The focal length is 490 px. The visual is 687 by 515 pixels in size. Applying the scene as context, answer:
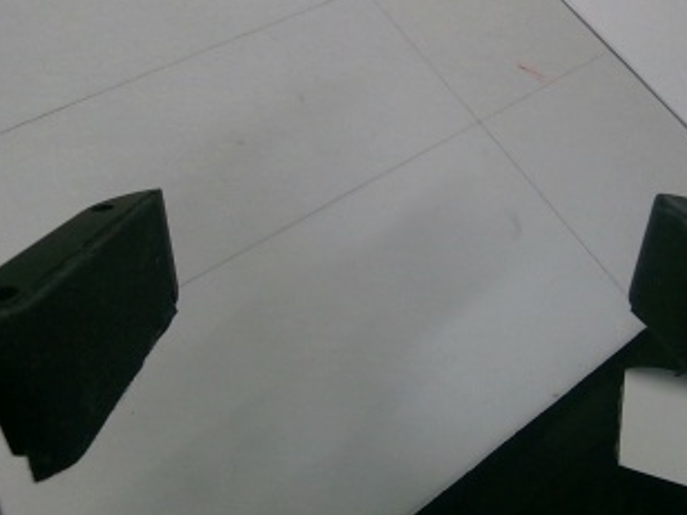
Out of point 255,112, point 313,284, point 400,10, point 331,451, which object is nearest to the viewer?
point 331,451

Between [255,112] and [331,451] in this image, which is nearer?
[331,451]

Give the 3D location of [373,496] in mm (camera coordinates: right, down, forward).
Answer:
(10, 75, 152)

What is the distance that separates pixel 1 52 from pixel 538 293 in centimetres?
23.8

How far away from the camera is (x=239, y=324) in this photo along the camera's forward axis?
0.170 meters

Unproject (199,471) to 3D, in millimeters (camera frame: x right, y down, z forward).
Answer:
(-44, 66, 152)

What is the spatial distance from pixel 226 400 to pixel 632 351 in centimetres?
14.7

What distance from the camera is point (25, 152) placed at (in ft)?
0.620

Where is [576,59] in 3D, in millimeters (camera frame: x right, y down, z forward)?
(112, -96, 226)

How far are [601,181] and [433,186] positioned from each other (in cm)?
7.4

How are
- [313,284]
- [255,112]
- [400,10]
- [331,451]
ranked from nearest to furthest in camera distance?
[331,451] < [313,284] < [255,112] < [400,10]

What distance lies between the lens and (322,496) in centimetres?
15.1

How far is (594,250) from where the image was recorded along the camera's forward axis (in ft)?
0.620

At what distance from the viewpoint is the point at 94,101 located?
0.655ft

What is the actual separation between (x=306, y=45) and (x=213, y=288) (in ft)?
0.390

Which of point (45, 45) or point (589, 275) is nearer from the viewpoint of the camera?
point (589, 275)

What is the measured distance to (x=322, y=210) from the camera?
0.616 feet

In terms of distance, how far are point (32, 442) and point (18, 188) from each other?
153mm

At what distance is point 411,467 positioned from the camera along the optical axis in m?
0.156

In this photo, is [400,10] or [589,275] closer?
[589,275]

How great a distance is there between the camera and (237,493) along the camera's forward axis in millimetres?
150

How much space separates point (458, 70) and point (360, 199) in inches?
3.27

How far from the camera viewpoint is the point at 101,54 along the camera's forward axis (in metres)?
0.209
